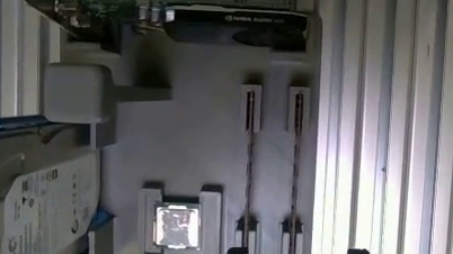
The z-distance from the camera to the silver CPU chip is 347 mm.
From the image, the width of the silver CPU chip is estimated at 36 mm.
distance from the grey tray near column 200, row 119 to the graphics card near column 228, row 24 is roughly 100 mm
